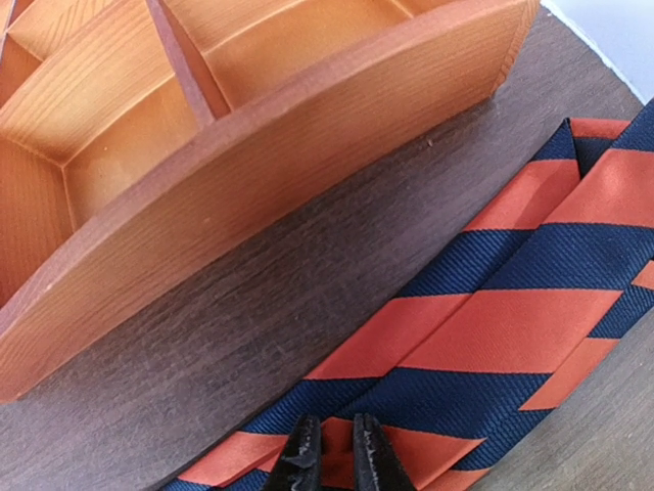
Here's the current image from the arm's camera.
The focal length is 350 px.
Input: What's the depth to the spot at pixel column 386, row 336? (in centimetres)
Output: 9.7
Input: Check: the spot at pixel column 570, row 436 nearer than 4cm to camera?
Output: no
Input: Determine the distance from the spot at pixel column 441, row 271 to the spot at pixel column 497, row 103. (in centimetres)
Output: 6.6
